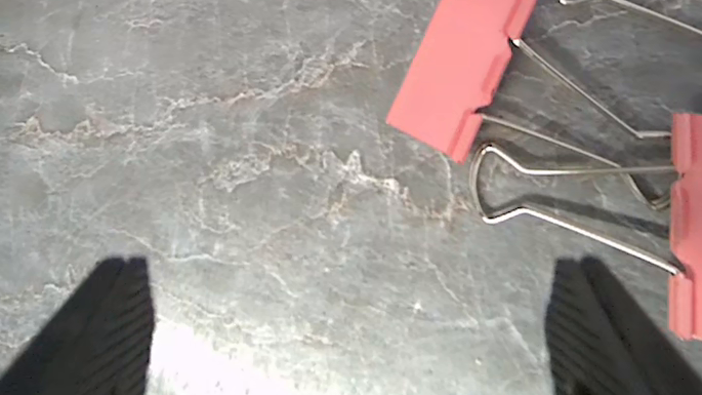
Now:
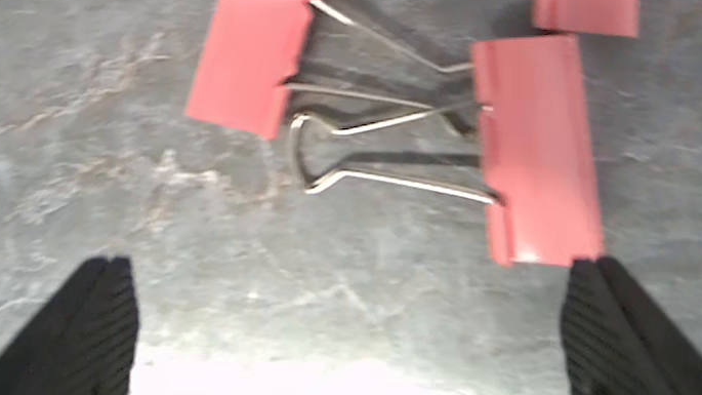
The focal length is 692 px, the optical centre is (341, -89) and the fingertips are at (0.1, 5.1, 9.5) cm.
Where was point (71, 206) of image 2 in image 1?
[259, 182]
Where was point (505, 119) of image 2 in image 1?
[700, 196]
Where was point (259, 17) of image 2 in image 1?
[462, 46]
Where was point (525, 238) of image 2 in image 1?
out of view
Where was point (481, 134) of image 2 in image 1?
[671, 205]
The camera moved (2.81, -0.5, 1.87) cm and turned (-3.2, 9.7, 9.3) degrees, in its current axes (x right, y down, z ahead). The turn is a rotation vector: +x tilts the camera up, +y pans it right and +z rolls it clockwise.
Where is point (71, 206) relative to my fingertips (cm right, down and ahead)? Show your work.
In image 1: (259, 182)
Lens distortion: small
Without the rotation = (259, 182) rotated by (3.2, -9.7, -9.3) degrees = (183, 165)
Shift in x = 183 − 71 = 112 px
Pixels from centre = 183 − 341 = -158 px
Depth = (focal length × move right − pixels from centre × move ahead) / shift = (692 × 2.81 − (-158) × 1.87) / 112 = (1944.52 − (-295.46)) / 112 = 2239.98 / 112 = 20.0 cm
Right of the camera ≈ -7.8 cm
Down from the camera ≈ 8.0 cm
Offset = (right, down, depth) − fingertips = (-7.8, 8.0, 20.0) − (0.1, 5.1, 9.5) = (-7.9, 2.9, 10.5) cm
Is that point where the fingertips would close? no
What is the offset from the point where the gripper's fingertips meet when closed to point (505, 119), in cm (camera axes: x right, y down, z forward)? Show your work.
In image 1: (700, 196)
Lens distortion: small
Without the rotation = (700, 196) rotated by (3.2, -9.7, -9.3) degrees = (591, 87)
Shift in x = 591 − 505 = 86 px
Pixels from centre = 591 − 341 = 250 px
Depth = (focal length × move right − pixels from centre × move ahead) / shift = (692 × 2.81 − 250 × 1.87) / 86 = (1944.52 − 467.5) / 86 = 1477.02 / 86 = 17.2 cm
Right of the camera ≈ 4.1 cm
Down from the camera ≈ 4.8 cm
Offset = (right, down, depth) − fingertips = (4.1, 4.8, 17.2) − (0.1, 5.1, 9.5) = (4.0, -0.3, 7.7) cm
Is that point where the fingertips would close? no
